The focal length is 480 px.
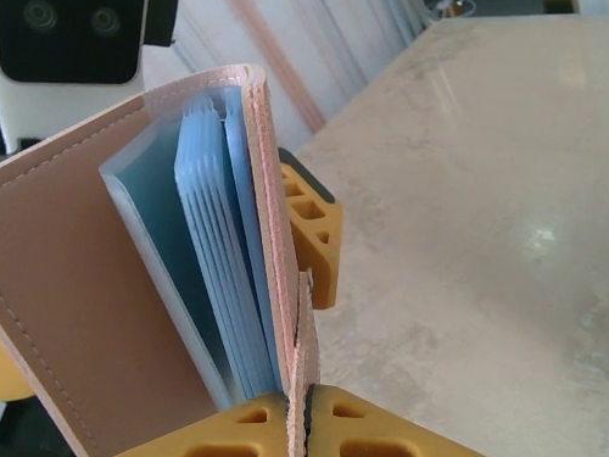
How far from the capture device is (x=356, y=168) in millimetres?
640

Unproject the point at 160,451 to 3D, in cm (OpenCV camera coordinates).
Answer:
(-2.0, 3.2, 6.7)

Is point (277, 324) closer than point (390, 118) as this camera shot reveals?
Yes

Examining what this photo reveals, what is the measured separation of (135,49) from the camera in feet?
0.507

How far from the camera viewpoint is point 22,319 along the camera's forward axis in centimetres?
9.2

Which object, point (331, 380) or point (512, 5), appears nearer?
point (331, 380)

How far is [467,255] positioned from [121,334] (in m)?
0.396

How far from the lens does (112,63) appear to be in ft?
0.505

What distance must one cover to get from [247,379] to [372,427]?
0.111 ft

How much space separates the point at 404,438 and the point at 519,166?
48.1 centimetres

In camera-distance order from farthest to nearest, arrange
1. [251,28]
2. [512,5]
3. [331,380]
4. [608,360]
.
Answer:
[512,5] > [251,28] > [331,380] > [608,360]

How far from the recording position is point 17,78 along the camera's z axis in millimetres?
144

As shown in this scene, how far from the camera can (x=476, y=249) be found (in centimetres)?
45.2

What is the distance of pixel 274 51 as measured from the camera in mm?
750

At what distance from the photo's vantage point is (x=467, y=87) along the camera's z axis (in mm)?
637

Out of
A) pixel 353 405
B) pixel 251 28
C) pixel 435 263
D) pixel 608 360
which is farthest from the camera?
pixel 251 28

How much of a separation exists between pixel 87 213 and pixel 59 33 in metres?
0.073

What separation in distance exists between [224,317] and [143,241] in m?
0.022

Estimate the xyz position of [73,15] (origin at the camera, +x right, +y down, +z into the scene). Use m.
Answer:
(-0.068, -0.063, 0.141)

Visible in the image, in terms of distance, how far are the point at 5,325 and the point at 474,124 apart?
1.870 ft

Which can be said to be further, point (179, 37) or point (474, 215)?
point (179, 37)

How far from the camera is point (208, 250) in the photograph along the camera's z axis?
86 millimetres

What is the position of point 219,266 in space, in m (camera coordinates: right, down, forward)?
(-0.015, 0.007, 0.087)
